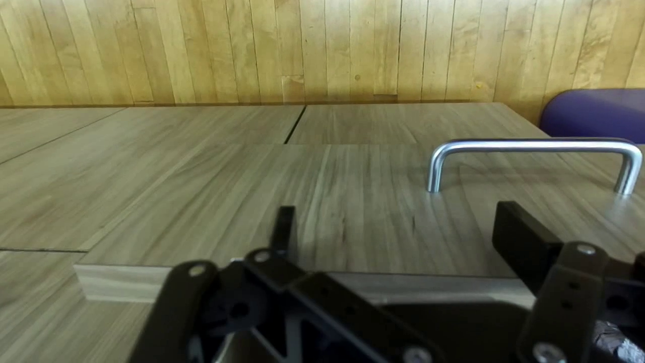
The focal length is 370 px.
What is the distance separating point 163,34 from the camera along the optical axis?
89.5 cm

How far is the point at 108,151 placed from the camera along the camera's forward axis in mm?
614

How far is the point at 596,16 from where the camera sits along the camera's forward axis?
801 millimetres

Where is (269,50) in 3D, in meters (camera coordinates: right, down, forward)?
(-0.136, -0.305, 0.887)

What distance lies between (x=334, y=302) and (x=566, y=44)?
3.189 ft

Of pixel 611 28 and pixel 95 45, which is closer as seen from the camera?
pixel 611 28

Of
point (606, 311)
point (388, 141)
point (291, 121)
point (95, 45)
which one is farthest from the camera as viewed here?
point (95, 45)

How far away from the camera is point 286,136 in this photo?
64.7 centimetres

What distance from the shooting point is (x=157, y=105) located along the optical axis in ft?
3.19

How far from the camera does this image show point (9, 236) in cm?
38.3

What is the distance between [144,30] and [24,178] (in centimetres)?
51.7

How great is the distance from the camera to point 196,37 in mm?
891

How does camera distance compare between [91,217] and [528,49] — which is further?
[528,49]

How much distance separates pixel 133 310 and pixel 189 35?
2.546 ft

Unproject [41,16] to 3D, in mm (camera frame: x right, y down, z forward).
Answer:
(-703, -396, 910)

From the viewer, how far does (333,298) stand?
0.09 meters

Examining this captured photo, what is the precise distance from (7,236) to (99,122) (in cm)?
45.3

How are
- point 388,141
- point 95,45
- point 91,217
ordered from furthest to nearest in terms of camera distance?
point 95,45 > point 388,141 > point 91,217

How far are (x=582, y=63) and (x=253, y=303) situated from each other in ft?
3.27

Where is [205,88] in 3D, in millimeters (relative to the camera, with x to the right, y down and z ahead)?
(-307, -226, 938)

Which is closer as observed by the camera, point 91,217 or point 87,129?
point 91,217

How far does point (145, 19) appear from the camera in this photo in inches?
34.88

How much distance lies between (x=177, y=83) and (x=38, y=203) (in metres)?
0.56
